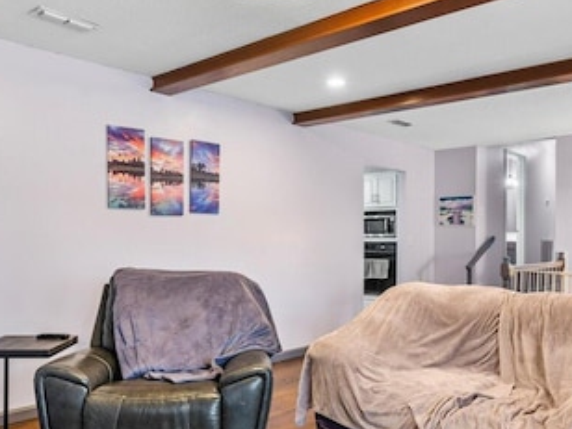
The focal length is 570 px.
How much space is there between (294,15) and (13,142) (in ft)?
6.26

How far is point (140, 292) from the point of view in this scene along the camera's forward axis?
3219 millimetres

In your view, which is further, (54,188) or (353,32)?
(54,188)

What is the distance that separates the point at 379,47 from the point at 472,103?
171 cm

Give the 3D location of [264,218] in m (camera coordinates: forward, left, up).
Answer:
(5.19, 0.19, -0.04)

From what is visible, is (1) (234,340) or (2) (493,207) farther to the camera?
(2) (493,207)

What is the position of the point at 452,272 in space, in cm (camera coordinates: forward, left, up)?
(740, -217, -76)

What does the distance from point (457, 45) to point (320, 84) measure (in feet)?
4.07

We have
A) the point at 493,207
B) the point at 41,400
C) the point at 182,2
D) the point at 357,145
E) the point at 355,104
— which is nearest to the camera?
the point at 41,400

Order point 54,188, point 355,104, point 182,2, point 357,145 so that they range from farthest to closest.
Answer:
point 357,145 > point 355,104 > point 54,188 > point 182,2

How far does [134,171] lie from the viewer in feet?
13.9

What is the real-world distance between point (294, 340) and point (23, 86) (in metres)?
3.22

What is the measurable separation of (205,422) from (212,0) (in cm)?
205

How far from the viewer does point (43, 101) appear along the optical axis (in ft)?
12.4

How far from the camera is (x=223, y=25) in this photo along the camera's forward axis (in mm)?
3302

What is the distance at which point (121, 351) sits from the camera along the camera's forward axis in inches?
118

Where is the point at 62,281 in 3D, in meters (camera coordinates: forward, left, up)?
(3.83, 1.48, -0.45)

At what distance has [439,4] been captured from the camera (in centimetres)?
266

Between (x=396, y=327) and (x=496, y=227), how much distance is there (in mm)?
4898

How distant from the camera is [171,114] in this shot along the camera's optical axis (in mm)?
4507

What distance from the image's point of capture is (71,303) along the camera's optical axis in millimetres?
3869

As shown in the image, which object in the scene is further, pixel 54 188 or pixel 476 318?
pixel 54 188

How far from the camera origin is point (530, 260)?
27.8 ft
